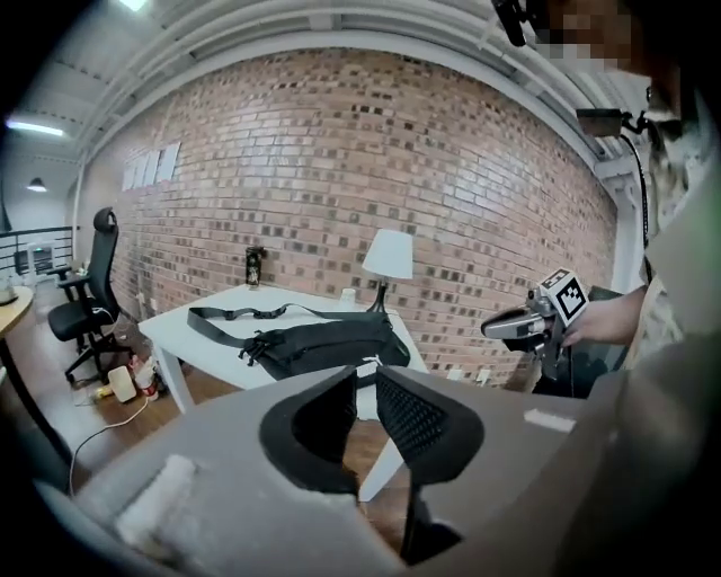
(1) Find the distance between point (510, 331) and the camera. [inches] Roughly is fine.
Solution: Roughly 9 in from the viewpoint.
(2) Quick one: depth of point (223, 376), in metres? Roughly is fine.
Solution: Approximately 0.26 m.
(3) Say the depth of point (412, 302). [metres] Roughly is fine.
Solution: The camera is 0.85 m from point (412, 302).
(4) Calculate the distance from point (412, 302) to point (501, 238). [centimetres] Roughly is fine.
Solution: Just about 63 cm.
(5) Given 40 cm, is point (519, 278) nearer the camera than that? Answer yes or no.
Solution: no
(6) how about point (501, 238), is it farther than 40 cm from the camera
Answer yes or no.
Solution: yes
